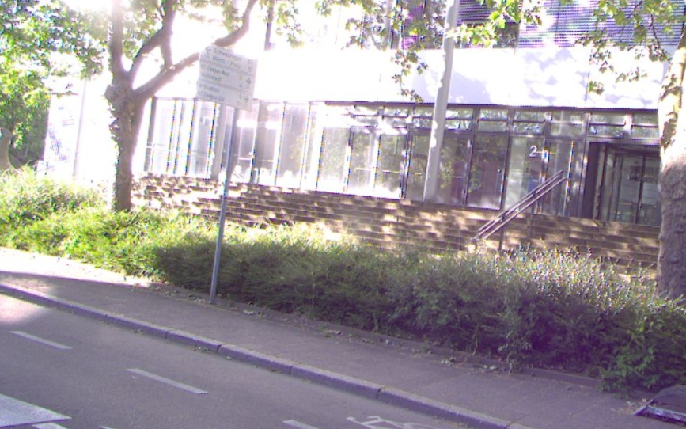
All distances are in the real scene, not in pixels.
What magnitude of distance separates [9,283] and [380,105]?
16.7m

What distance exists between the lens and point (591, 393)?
7856mm

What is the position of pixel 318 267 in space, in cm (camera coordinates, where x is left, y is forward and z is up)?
(33, 1165, -76)

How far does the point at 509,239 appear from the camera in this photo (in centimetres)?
1709

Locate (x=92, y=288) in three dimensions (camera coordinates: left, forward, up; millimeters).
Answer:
(3681, 12249, -1069)

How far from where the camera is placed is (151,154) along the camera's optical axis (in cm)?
3446

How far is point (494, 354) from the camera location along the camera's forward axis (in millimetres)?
9006

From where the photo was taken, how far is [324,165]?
93.7ft

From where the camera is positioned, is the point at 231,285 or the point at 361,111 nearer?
the point at 231,285

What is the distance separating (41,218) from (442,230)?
8.40 metres

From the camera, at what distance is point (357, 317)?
402 inches

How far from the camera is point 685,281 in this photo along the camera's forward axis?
8177 mm

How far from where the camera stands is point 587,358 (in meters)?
8.42

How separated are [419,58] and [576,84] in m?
10.5

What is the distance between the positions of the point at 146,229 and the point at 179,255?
153 centimetres

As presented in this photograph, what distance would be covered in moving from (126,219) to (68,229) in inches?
41.5

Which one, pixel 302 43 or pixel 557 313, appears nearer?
pixel 557 313

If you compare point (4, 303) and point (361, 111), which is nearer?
point (4, 303)

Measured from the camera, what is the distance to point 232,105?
11.5 m

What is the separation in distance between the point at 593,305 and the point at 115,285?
768 cm

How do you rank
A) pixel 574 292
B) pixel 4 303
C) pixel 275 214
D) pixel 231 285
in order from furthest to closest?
pixel 275 214, pixel 231 285, pixel 4 303, pixel 574 292

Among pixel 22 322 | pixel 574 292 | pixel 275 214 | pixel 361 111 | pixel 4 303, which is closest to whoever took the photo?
pixel 574 292

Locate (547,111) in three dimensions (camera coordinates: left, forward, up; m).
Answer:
(-6.14, 22.81, 2.96)
